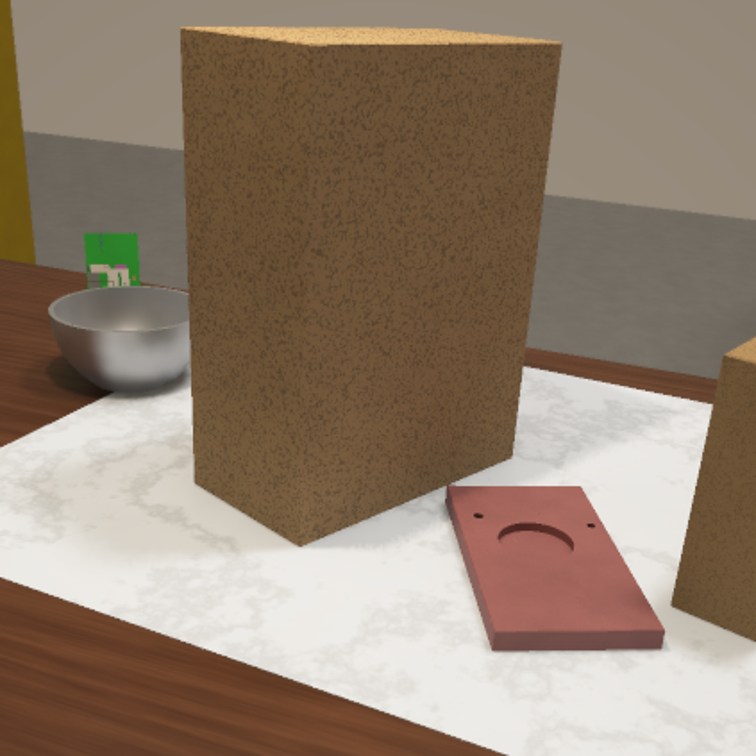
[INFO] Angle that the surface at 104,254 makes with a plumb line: 0°
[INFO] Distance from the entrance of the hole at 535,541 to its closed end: 5 mm
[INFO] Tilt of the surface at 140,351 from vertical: 11°
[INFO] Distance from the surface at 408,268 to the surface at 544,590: 175 mm
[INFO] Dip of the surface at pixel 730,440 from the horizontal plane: 90°
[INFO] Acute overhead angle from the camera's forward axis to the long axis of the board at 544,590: 6°
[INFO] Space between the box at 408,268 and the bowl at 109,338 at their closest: 112 mm
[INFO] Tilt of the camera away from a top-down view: 69°
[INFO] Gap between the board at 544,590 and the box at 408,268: 13 mm
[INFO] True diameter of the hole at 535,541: 40 mm
